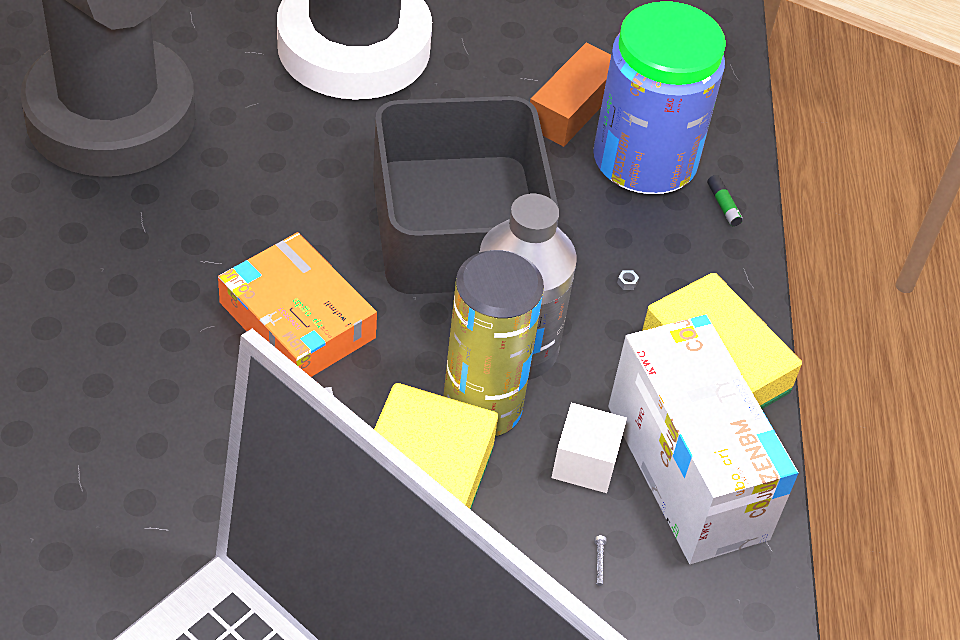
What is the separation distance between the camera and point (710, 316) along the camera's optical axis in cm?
110.1

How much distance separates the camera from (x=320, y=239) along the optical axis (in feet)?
3.81

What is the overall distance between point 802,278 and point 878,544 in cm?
45.9

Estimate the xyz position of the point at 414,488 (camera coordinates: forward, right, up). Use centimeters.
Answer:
(80.6, -3.2, -8.3)

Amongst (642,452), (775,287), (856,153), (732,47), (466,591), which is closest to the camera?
(466,591)

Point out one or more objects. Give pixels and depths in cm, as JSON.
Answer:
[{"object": "jar", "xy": [659, 97], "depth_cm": 113.2}, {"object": "box", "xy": [298, 304], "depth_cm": 108.5}]

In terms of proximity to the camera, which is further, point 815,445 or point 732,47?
point 815,445

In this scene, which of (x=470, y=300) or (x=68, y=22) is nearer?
(x=470, y=300)

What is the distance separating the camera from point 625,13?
134.2cm

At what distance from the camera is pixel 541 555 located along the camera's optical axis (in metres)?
1.01

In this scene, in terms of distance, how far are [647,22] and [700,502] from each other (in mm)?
360

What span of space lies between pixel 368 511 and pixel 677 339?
0.900 feet

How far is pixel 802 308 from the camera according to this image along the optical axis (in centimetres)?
239.9

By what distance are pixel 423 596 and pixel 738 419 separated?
253 mm

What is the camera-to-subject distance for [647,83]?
113.1 cm

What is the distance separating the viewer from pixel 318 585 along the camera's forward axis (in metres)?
0.91

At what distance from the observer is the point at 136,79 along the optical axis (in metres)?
1.16

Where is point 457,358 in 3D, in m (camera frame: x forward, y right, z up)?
(1.012, -0.014, -0.024)
